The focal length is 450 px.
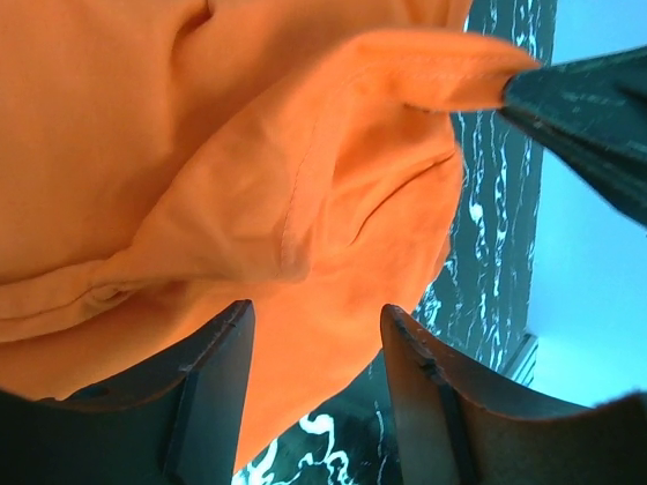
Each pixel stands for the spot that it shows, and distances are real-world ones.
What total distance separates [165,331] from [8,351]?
0.139 feet

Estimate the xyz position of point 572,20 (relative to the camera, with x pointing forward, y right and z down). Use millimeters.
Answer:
(469, 257, -230)

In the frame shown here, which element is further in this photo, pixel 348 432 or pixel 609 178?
pixel 348 432

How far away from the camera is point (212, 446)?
0.094m

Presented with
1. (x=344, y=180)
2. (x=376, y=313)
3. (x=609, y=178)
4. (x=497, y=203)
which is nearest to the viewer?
(x=609, y=178)

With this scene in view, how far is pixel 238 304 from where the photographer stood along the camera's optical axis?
139 mm

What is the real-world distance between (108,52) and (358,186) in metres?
0.117

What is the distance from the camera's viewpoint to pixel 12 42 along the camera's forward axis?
112 millimetres

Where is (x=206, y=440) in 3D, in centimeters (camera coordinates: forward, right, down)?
(8.9, -2.4, 4.0)

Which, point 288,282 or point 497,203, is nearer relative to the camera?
point 288,282

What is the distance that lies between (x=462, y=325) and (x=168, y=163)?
329 millimetres

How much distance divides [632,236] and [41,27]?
0.590m

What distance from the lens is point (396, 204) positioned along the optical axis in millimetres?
238

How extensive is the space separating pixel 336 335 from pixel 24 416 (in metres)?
0.176

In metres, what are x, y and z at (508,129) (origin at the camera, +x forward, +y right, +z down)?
(0.401, 0.165, -0.100)

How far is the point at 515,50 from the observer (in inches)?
6.41

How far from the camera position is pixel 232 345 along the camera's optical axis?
0.113 metres

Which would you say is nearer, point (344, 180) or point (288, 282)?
point (288, 282)

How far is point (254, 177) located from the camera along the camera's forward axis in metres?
0.150

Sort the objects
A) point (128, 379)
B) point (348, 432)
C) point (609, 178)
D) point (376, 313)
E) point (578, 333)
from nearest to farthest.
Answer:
point (128, 379) → point (609, 178) → point (376, 313) → point (348, 432) → point (578, 333)

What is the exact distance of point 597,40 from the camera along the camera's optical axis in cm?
46.5

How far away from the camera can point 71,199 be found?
128mm
